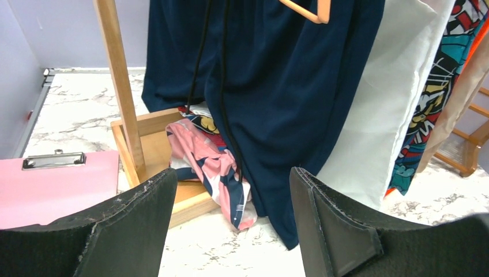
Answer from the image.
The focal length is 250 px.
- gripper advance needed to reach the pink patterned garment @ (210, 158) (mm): 175
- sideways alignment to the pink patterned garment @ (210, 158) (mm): 55 left
